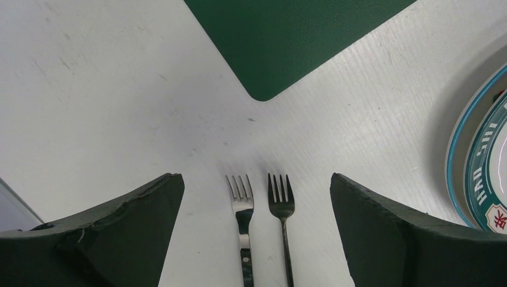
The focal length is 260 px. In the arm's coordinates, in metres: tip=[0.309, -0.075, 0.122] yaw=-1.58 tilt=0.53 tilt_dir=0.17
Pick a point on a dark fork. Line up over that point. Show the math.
Dark fork: pixel (281, 203)
Where the gripper would land: (267, 135)
Gap right in the picture ~ 0.017 m
Gap up in the picture ~ -0.072 m
Picture right, in the arm's axes = (cos(yaw), sin(yaw)) = (cos(-1.58), sin(-1.58)) = (-0.009, -1.000)
Picture up, in the arm's axes = (-sin(yaw), cos(yaw)) = (1.000, -0.009)
Move = gap right * picture right + gap up * picture up = 0.017 * (-0.009, -1.000) + (-0.072) * (1.000, -0.009) = (-0.072, -0.016) m
Goal = tip + move = (0.309, -0.075) + (-0.072, -0.016) = (0.237, -0.091) m
Distance to move = sqrt((-0.072)**2 + (-0.016)**2) = 0.074 m
Already lined up (within 0.02 m)? 0.074 >= 0.02, so no
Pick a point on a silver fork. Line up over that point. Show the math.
Silver fork: pixel (242, 203)
Where the gripper would land: (267, 135)
Gap right in the picture ~ -0.025 m
Gap up in the picture ~ -0.075 m
Picture right, in the arm's axes = (cos(yaw), sin(yaw)) = (cos(-1.58), sin(-1.58)) = (-0.009, -1.000)
Picture up, in the arm's axes = (-sin(yaw), cos(yaw)) = (1.000, -0.009)
Move = gap right * picture right + gap up * picture up = -0.025 * (-0.009, -1.000) + (-0.075) * (1.000, -0.009) = (-0.075, 0.026) m
Goal = tip + move = (0.309, -0.075) + (-0.075, 0.026) = (0.234, -0.049) m
Distance to move = sqrt((-0.075)**2 + 0.026**2) = 0.079 m
Already lined up (within 0.02 m)? 0.079 >= 0.02, so no
